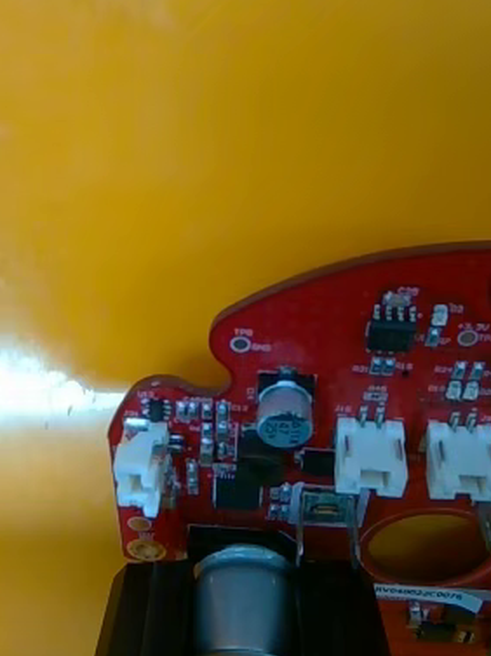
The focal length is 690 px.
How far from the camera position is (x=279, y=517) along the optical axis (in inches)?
3.89

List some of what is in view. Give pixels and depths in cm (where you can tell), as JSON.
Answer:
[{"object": "round red circuit board", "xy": [420, 416], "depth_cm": 8.8}, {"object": "silver cylinder", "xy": [244, 625]}]

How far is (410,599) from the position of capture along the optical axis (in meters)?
0.11

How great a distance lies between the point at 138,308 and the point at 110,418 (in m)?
0.02

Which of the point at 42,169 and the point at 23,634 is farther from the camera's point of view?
the point at 23,634

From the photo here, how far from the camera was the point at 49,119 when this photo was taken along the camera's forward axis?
0.254ft

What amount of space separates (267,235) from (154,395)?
2.5cm

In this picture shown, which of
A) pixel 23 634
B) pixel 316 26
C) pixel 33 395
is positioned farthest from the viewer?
pixel 23 634

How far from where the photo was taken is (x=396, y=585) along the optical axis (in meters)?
0.11

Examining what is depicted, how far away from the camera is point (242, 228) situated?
84 millimetres

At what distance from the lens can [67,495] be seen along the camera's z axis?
10.9cm

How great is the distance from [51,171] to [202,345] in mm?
30

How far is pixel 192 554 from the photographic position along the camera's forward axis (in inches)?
4.02

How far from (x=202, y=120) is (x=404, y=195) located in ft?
0.08

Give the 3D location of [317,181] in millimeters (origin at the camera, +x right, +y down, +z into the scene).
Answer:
(9, -18, 81)

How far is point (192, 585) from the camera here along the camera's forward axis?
99 mm

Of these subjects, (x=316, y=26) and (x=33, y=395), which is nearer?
(x=316, y=26)

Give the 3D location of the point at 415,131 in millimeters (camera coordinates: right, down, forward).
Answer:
(20, -23, 77)
